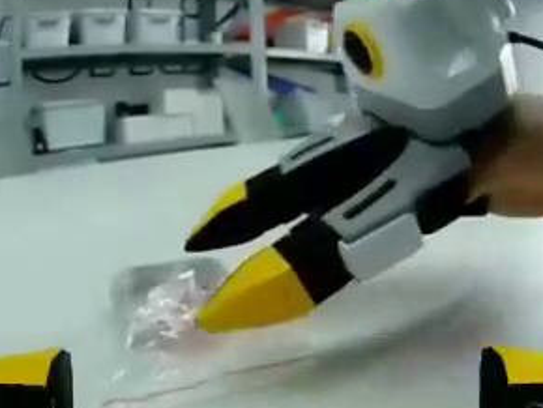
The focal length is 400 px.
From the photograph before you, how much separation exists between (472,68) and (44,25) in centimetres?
277.9

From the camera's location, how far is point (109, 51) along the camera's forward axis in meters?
2.365

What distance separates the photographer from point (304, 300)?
15.1 centimetres

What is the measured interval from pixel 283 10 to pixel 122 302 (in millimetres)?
3662

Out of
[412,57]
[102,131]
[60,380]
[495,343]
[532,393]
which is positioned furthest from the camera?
[102,131]

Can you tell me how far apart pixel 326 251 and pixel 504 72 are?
11.5 cm

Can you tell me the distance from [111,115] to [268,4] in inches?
66.80

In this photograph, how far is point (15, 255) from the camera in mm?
328

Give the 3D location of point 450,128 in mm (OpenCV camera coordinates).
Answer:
(77, -32, 157)

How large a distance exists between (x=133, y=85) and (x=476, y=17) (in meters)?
3.396

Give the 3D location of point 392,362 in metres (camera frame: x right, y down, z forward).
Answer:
(0.058, 0.077, 0.175)

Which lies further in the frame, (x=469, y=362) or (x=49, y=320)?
(x=49, y=320)

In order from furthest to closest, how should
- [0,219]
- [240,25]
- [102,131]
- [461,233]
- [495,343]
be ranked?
1. [240,25]
2. [102,131]
3. [0,219]
4. [461,233]
5. [495,343]

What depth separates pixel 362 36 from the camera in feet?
0.510

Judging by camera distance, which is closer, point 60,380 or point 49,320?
point 60,380

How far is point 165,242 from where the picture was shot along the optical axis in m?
0.366

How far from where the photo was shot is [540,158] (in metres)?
0.168

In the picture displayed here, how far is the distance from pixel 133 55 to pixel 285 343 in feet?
9.488

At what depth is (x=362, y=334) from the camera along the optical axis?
20.2cm

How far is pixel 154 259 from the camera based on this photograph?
32.3 centimetres

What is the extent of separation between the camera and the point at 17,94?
1.974 m

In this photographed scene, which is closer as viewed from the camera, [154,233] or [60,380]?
[60,380]

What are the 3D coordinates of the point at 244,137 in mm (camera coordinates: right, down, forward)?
(-127, -310, 1840)
